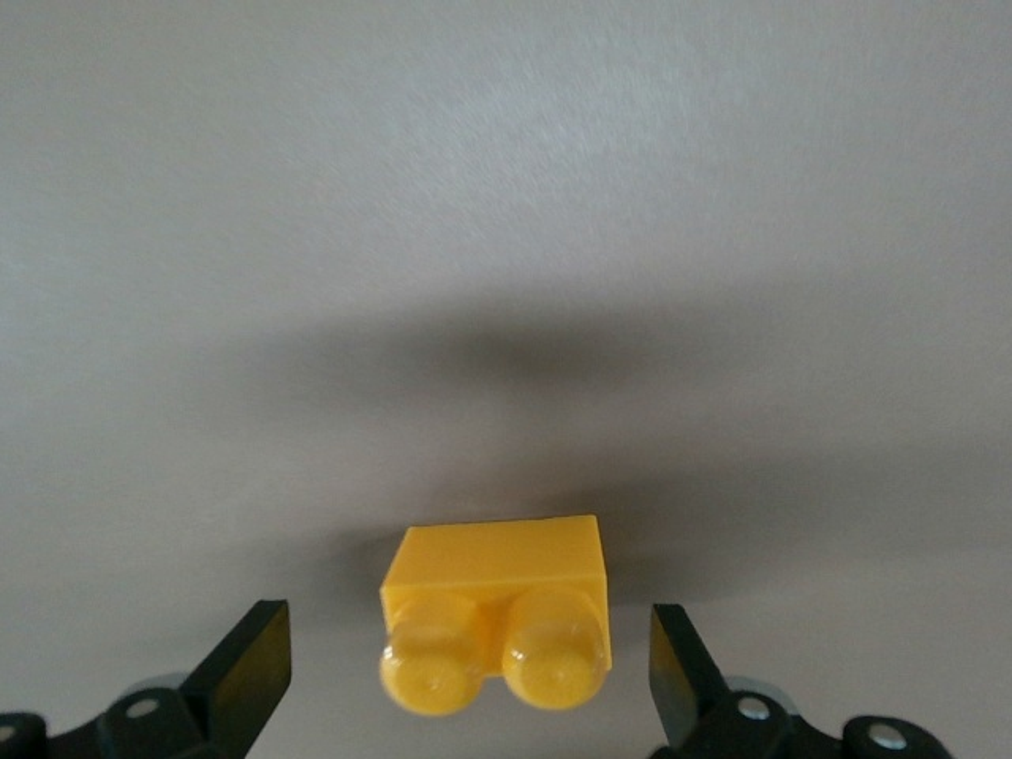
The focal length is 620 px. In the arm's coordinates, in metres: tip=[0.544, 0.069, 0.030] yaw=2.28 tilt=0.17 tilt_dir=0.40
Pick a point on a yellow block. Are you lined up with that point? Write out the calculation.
Yellow block: at (486, 600)
Where the gripper would land: (472, 618)
Error right in the picture ≈ 0.003 m
Error up in the picture ≈ 0.002 m
Picture right, in the arm's axes = (cos(yaw), sin(yaw)) = (cos(2.28), sin(2.28)) = (-0.651, 0.759)
Picture up, in the arm's axes = (-sin(yaw), cos(yaw)) = (-0.759, -0.651)
Move = error right × picture right + error up × picture up = 0.003 × (-0.651, 0.759) + 0.002 × (-0.759, -0.651) = (-0.003, 0.001) m
Goal = tip + move = (0.544, 0.069) + (-0.003, 0.001) = (0.541, 0.070) m
Distance to move = √((-0.003)² + 0.001²) = 0.003 m
Lined up (within 0.02 m)? 0.003 < 0.02, so yes
